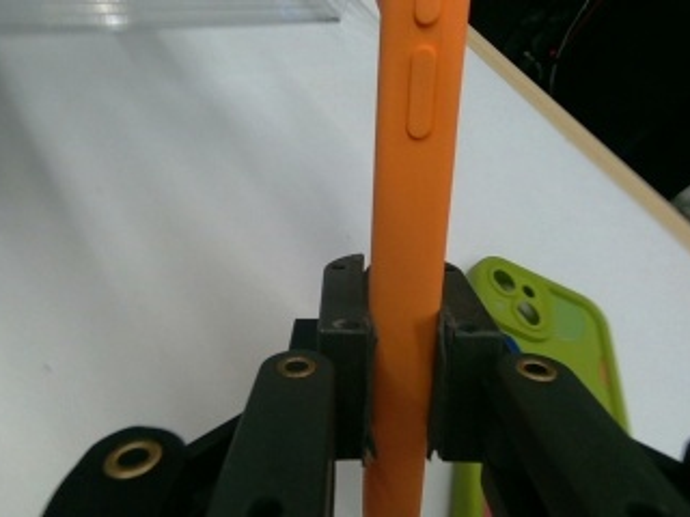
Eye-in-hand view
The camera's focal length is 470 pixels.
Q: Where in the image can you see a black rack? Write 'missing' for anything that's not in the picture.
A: missing
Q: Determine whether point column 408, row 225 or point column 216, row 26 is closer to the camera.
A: point column 408, row 225
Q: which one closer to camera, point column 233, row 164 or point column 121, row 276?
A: point column 121, row 276
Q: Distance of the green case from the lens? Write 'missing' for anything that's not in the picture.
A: 21.4 centimeters
